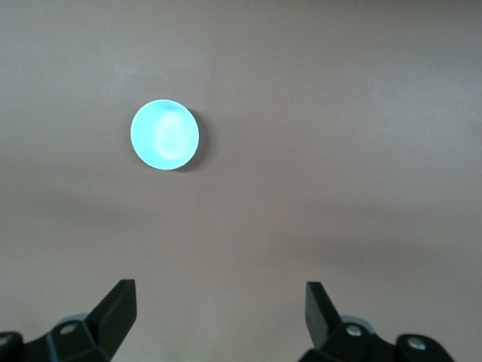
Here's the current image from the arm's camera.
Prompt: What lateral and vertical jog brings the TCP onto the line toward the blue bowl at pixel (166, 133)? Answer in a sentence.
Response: The alignment correction needed for the blue bowl in the gripper frame is 12.7 cm to the left and 10.5 cm up.

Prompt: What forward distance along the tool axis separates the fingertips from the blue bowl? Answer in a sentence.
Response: The gripper's remaining advance to be level with the blue bowl is 38.9 cm.

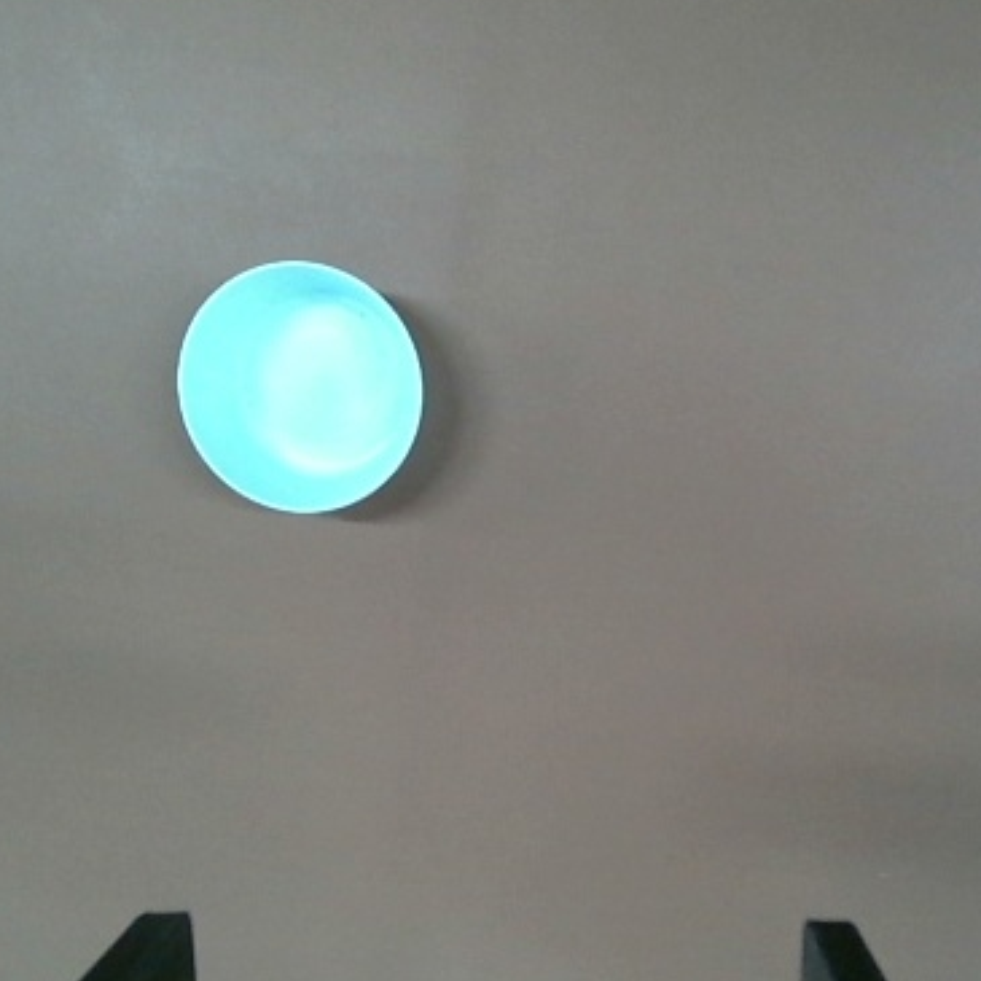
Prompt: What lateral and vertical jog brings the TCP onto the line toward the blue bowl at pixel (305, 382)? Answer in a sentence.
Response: The alignment correction needed for the blue bowl in the gripper frame is 12.5 cm to the left and 11.0 cm up.

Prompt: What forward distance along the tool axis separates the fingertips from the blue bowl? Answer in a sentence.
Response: The gripper's remaining advance to be level with the blue bowl is 38.7 cm.

